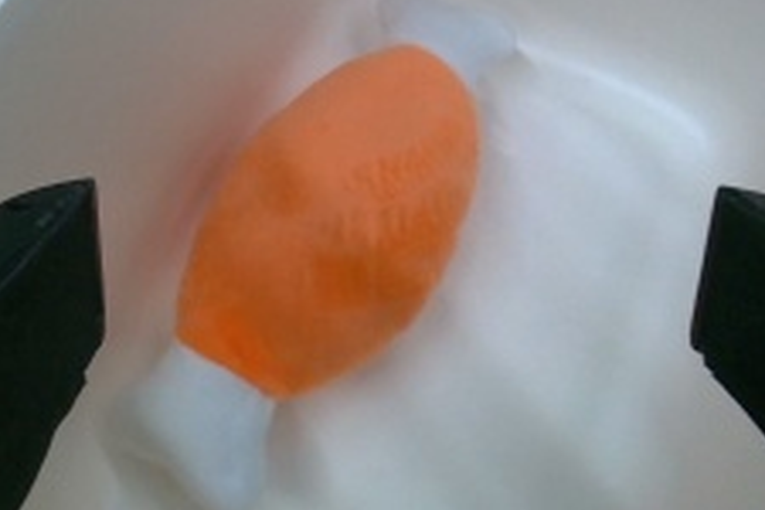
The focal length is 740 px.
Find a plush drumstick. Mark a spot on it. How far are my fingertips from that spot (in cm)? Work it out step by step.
Where the fingertips would meet: pixel (383, 205), depth ≈ 11.2 cm
Plush drumstick: pixel (324, 246), depth ≈ 21.6 cm
Ahead = object depth - fingertip depth = 21.6 - 11.2 = 10.4 cm
Right of the fingertips ≈ -0.9 cm
Down from the fingertips ≈ 1.8 cm
Total distance = √(ahead² + right² + down²) = √(10.4² + (-0.9)² + 1.8²) = 10.6 cm
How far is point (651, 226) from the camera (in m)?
0.270
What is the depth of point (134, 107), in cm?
19.2
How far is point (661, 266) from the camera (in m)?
0.264
